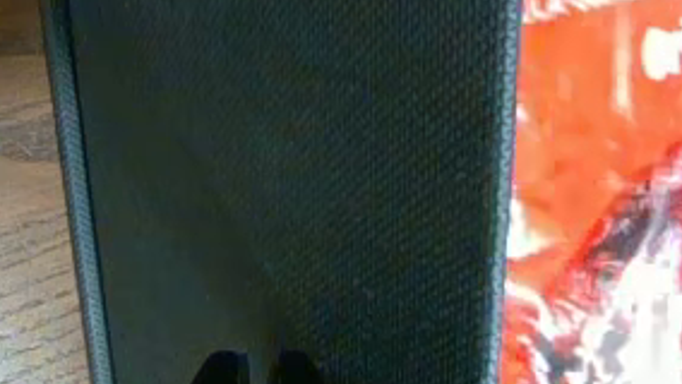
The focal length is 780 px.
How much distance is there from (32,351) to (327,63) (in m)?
0.09

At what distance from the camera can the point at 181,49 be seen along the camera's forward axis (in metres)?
0.10

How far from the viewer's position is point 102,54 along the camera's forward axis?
0.11 m

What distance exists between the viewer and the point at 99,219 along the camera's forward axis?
0.426 ft

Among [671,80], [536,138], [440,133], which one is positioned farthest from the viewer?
[671,80]

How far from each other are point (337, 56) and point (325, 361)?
37mm

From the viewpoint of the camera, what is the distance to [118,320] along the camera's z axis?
13.5 cm

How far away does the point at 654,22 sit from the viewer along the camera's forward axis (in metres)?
0.12

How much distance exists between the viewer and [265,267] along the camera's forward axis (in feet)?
0.32

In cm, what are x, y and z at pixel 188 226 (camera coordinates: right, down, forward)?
(-2.2, 0.5, 10.9)

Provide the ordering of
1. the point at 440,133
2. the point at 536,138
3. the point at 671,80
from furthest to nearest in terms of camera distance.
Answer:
1. the point at 671,80
2. the point at 536,138
3. the point at 440,133

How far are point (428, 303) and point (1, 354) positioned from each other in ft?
0.27

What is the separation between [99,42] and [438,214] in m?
0.06

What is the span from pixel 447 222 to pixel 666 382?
0.07 metres

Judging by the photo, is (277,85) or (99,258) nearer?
(277,85)

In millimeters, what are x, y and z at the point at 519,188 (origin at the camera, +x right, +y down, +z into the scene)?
(21, -1, 99)

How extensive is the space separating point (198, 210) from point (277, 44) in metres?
0.03

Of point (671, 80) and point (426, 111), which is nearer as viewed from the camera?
point (426, 111)

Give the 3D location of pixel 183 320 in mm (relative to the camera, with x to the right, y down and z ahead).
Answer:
(-24, 19, 117)

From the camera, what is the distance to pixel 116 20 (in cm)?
10.8

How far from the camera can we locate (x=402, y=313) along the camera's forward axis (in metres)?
0.08

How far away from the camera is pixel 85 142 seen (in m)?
0.13

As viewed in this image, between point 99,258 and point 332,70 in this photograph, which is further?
point 99,258
